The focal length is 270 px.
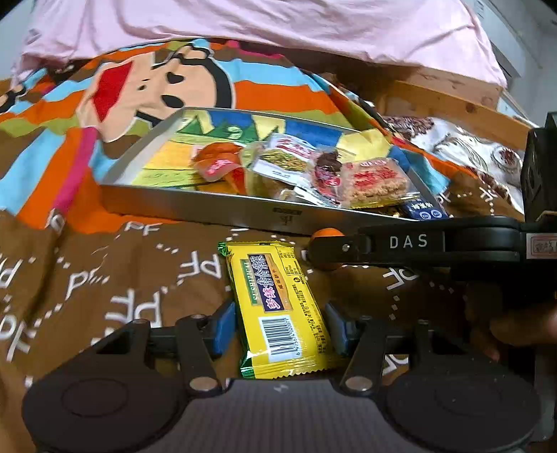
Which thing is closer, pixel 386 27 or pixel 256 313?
pixel 256 313

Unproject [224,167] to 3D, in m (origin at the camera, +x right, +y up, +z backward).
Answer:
(-0.046, 0.050, -0.218)

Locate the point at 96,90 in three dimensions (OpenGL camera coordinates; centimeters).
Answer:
(-29.1, 22.3, -31.0)

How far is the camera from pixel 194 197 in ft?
0.689

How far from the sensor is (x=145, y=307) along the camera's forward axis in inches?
4.67

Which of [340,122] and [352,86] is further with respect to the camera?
[352,86]

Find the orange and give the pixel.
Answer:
(325, 232)

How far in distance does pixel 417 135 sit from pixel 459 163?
14.9 centimetres

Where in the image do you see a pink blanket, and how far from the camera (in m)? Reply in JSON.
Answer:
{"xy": [262, 26], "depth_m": 0.523}

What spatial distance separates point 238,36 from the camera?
0.529 meters

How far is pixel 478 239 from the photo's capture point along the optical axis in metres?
0.082

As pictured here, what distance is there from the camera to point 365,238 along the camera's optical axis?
0.406ft

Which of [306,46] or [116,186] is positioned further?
[306,46]

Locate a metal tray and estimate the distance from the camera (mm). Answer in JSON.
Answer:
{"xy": [215, 208], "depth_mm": 216}

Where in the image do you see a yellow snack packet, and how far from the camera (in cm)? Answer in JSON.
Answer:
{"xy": [279, 305], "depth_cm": 13.1}

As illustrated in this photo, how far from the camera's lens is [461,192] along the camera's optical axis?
28.7 cm

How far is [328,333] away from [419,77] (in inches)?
29.27

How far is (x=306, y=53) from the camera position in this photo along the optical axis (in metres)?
0.617

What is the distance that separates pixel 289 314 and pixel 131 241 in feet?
0.430

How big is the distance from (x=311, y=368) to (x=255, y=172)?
6.61 inches

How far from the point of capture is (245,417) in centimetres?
4.6
